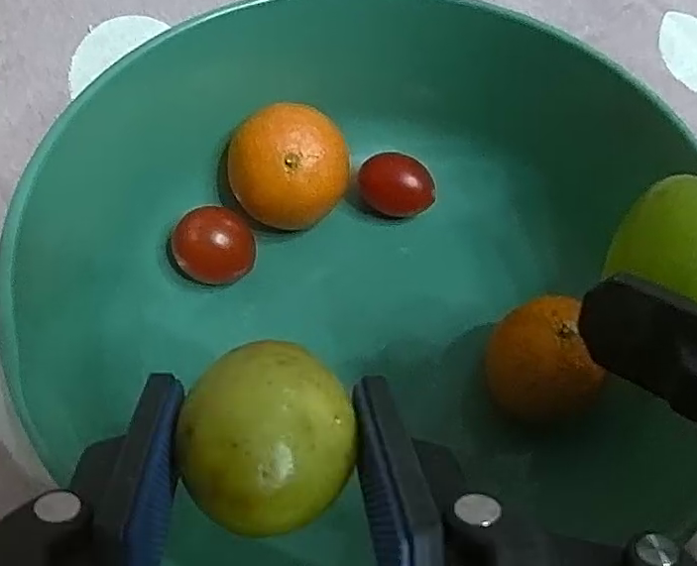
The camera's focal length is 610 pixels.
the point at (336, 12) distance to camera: 209 mm.
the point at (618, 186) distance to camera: 204 mm.
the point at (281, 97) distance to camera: 224 mm.
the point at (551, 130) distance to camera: 220 mm.
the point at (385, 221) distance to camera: 242 mm.
